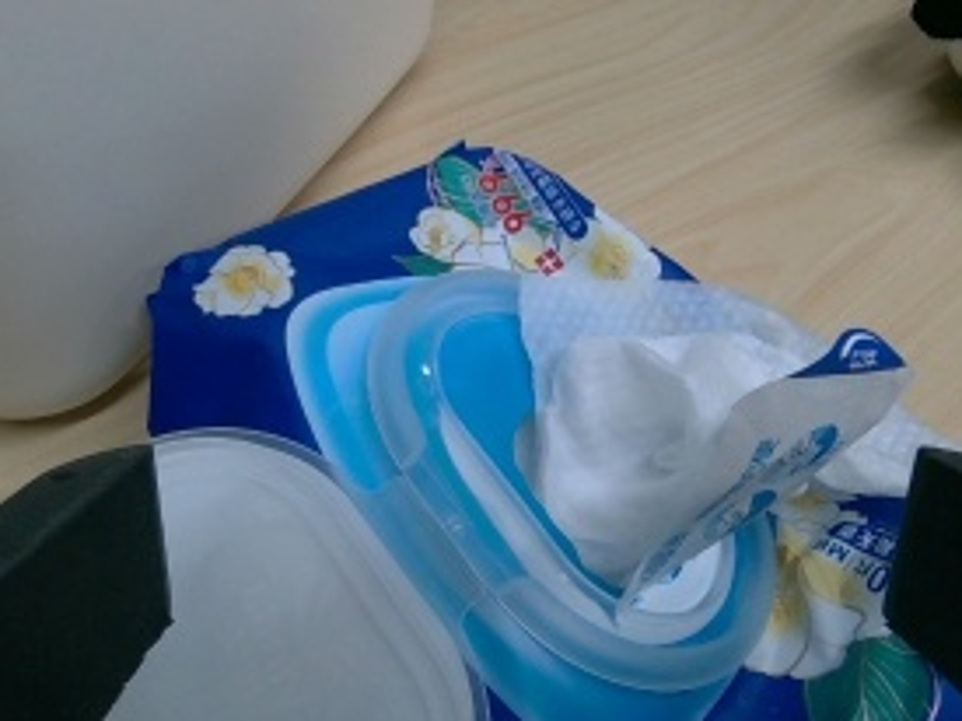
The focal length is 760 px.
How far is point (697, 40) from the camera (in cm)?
36.4
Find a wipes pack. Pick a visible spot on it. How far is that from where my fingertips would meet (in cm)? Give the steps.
Where the fingertips would meet: at (523, 470), depth ~ 11.4 cm
Wipes pack: at (620, 456), depth ~ 16.2 cm
Ahead = object depth - fingertip depth = 16.2 - 11.4 = 4.8 cm
Right of the fingertips ~ 2.5 cm
Down from the fingertips ~ 0.0 cm
Total distance = sqrt(ahead**2 + right**2 + down**2) = sqrt(4.8**2 + 2.5**2 + 0.0**2) = 5.4 cm
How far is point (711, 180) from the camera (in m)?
0.300
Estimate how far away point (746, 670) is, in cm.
15.0
